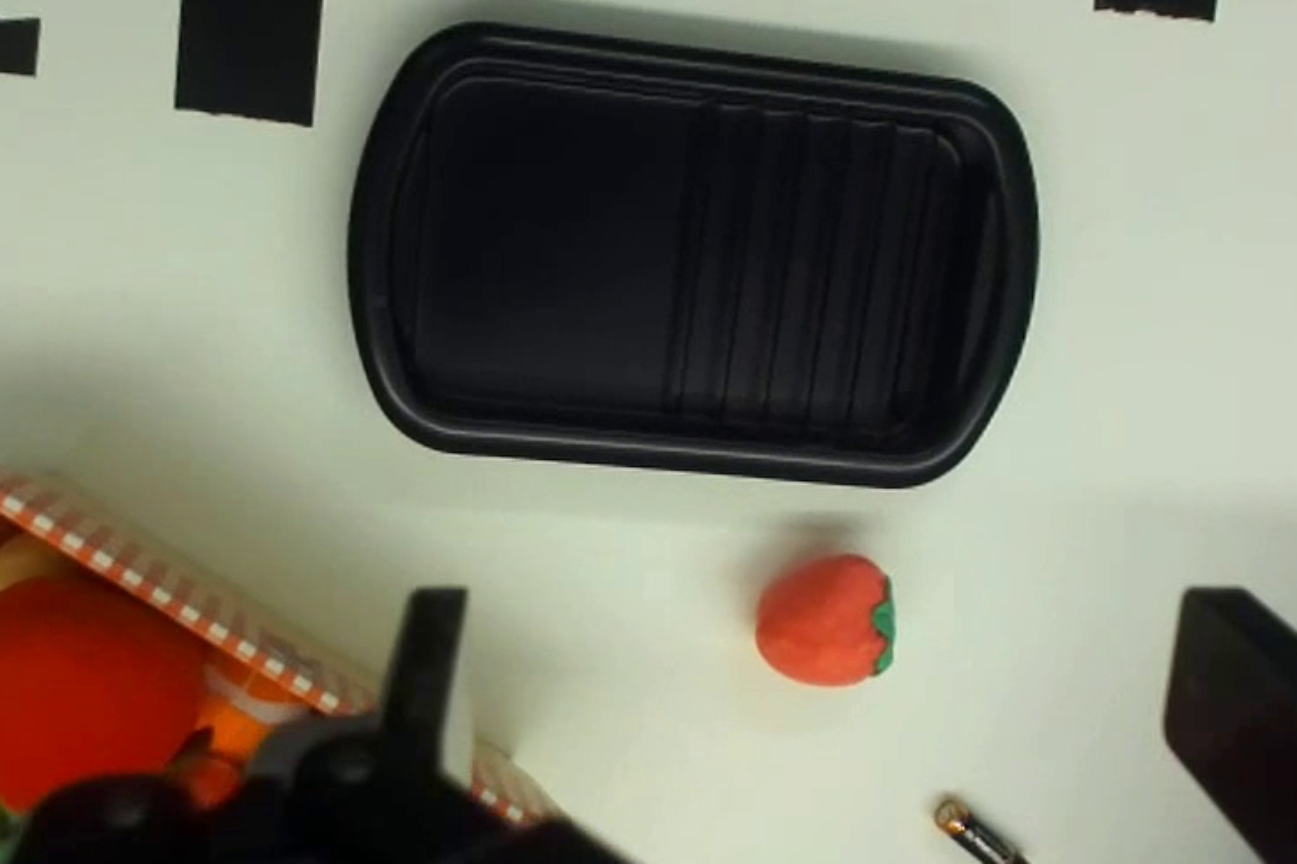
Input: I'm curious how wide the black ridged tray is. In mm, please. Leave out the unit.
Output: 153
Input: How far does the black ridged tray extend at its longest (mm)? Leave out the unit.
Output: 256
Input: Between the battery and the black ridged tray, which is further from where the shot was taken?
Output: battery
